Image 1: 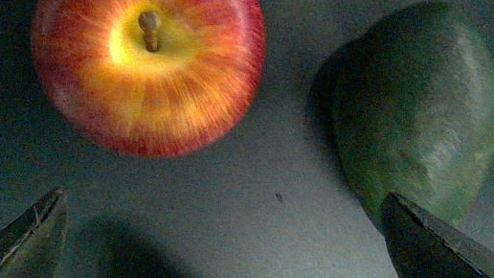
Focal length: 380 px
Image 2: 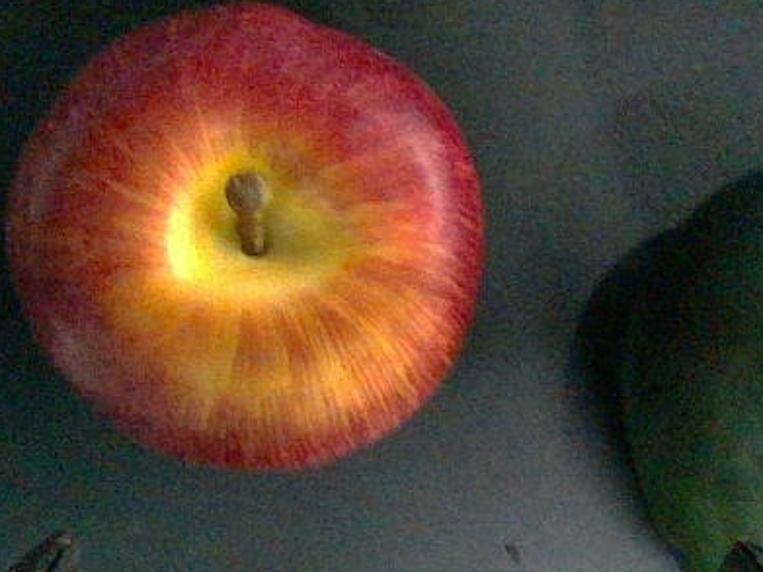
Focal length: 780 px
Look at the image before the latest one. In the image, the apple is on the left.
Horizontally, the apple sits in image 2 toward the left.
